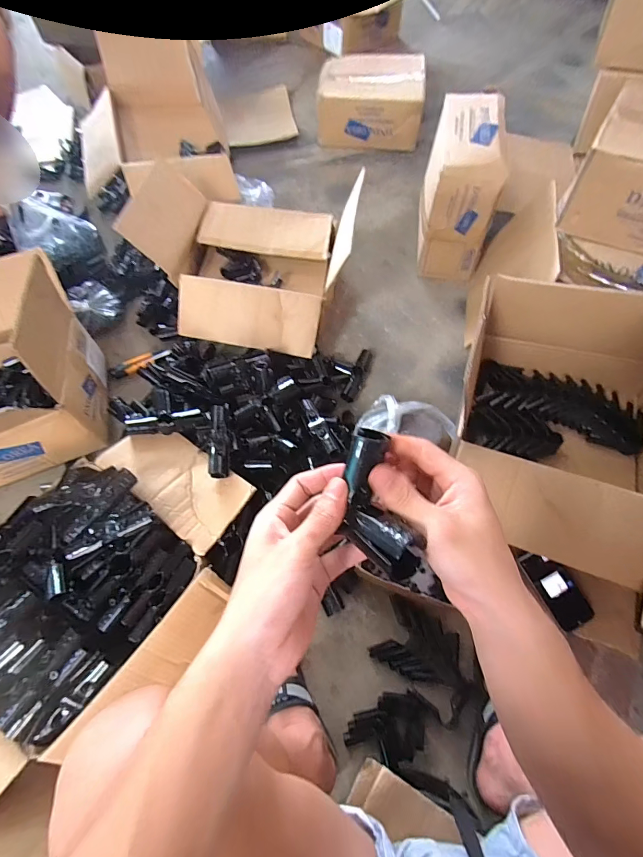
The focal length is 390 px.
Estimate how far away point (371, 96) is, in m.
1.230
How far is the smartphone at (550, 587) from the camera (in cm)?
69.5
